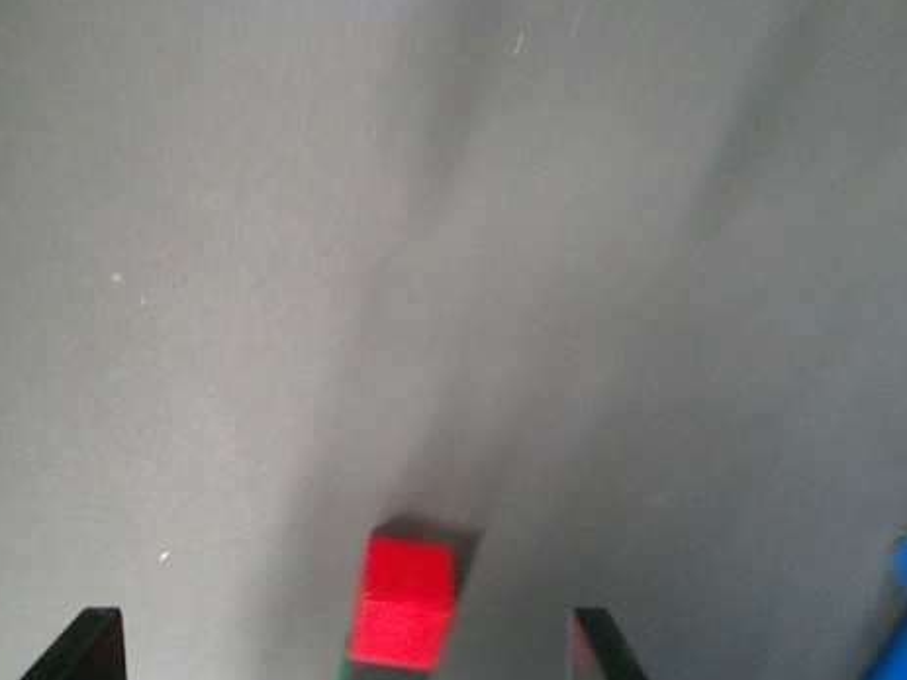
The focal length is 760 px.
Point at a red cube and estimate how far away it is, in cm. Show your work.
Pixel: (404, 606)
Edges: (395, 664), (414, 542)
Apparent span = sqrt((414 - 395)^2 + (664 - 542)^2) = 123 px
Real span ≈ 4.8 cm
Depth = focal length * real span / apparent span = 760 * 4.8 / 123 = 29.7 cm
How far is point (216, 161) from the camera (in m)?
0.261
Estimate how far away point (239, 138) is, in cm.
25.7
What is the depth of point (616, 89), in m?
0.240
